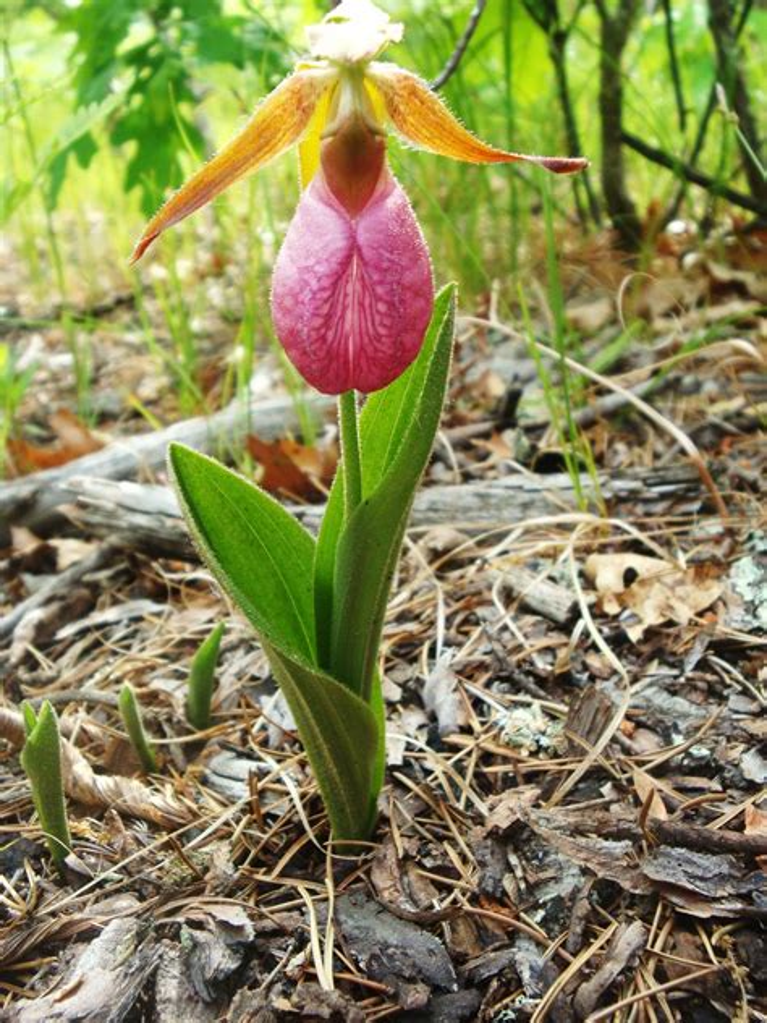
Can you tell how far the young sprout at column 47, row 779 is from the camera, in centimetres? Estimated at 33 cm.
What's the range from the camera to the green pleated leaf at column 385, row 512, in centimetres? About 31 cm from the camera.
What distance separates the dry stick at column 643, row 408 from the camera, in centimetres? 47 cm, roughly.
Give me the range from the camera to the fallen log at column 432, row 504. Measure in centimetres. Roughly 48 cm from the viewpoint.
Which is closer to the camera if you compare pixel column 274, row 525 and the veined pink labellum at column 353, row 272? Looks like the veined pink labellum at column 353, row 272.
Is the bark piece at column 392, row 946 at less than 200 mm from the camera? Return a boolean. False
